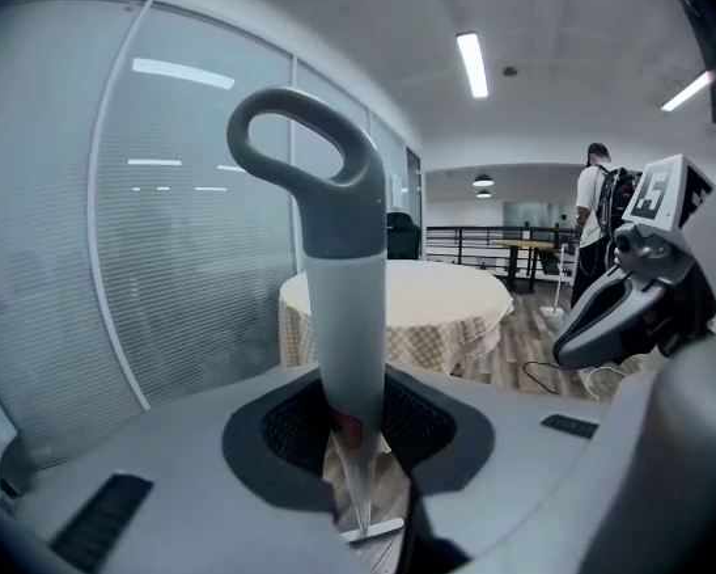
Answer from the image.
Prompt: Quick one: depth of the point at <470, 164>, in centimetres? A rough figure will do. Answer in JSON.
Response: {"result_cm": 304}

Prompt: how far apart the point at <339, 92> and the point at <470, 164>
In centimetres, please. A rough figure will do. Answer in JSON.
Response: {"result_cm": 293}

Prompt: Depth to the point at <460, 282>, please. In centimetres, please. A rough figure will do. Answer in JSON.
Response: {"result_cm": 78}

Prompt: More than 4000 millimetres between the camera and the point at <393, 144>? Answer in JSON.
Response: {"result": false}

